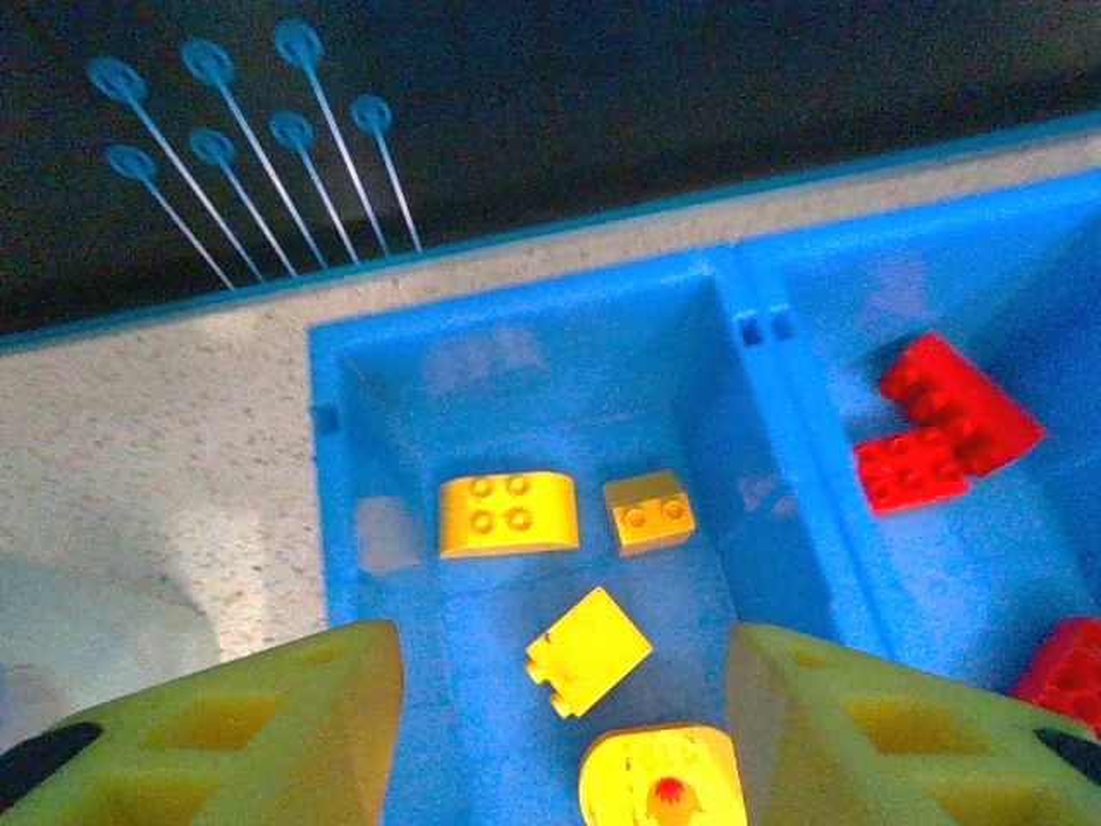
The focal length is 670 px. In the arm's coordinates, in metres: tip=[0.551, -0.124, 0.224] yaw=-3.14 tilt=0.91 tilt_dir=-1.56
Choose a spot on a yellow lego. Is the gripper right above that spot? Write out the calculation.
Yellow lego: pixel (590, 649)
Spot straight below the gripper: (569, 698)
Offset right in the image ≈ 0.008 m
Offset up in the image ≈ 0.017 m
Image right, in the arm's axes = (cos(yaw), sin(yaw)) = (cos(-3.14), sin(-3.14)) = (-1.000, -0.002)
Image up, in the arm's axes = (-sin(yaw), cos(yaw)) = (0.002, -1.000)
Move = offset right · image right + offset up · image up = 0.008 · (-1.000, -0.002) + 0.017 · (0.002, -1.000) = (-0.008, -0.017) m
Target = tip + move = (0.551, -0.124) + (-0.008, -0.017) = (0.543, -0.141) m
Distance to move = √((-0.008)² + (-0.017)²) = 0.019 m
Lined up (within 0.02 m)? 0.019 < 0.02, so yes
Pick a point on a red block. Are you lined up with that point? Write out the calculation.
Red block: pixel (941, 391)
Spot straight below the gripper: (569, 698)
Offset right in the image ≈ 0.166 m
Offset up in the image ≈ 0.127 m
Image right, in the arm's axes = (cos(yaw), sin(yaw)) = (cos(-3.14), sin(-3.14)) = (-1.000, -0.002)
Image up, in the arm's axes = (-sin(yaw), cos(yaw)) = (0.002, -1.000)
Move = offset right · image right + offset up · image up = 0.166 · (-1.000, -0.002) + 0.127 · (0.002, -1.000) = (-0.166, -0.127) m
Target = tip + move = (0.551, -0.124) + (-0.166, -0.127) = (0.385, -0.251) m
Distance to move = √((-0.166)² + (-0.127)²) = 0.209 m
Lined up (within 0.02 m)? 0.209 ≥ 0.02, so no
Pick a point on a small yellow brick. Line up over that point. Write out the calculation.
Small yellow brick: pixel (647, 506)
Spot straight below the gripper: (569, 698)
Offset right in the image ≈ 0.033 m
Offset up in the image ≈ 0.075 m
Image right, in the arm's axes = (cos(yaw), sin(yaw)) = (cos(-3.14), sin(-3.14)) = (-1.000, -0.002)
Image up, in the arm's axes = (-sin(yaw), cos(yaw)) = (0.002, -1.000)
Move = offset right · image right + offset up · image up = 0.033 · (-1.000, -0.002) + 0.075 · (0.002, -1.000) = (-0.033, -0.075) m
Target = tip + move = (0.551, -0.124) + (-0.033, -0.075) = (0.518, -0.199) m
Distance to move = √((-0.033)² + (-0.075)²) = 0.082 m
Already lined up (within 0.02 m)? 0.082 ≥ 0.02, so no
